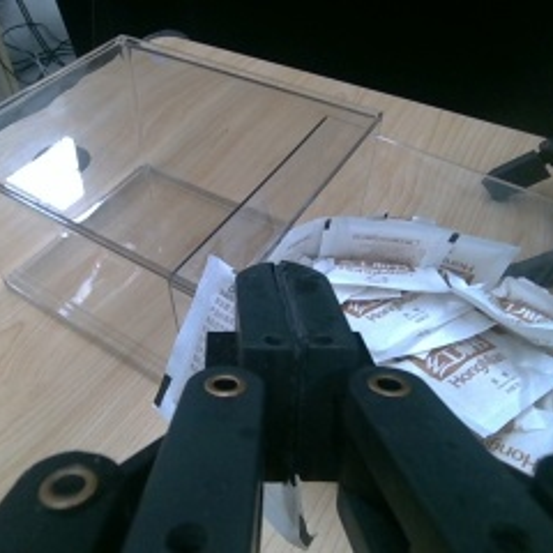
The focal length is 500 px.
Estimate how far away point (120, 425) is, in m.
0.272
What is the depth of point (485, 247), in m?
0.260
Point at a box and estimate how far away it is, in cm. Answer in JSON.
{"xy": [153, 162], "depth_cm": 41.6}
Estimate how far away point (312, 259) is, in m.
0.293
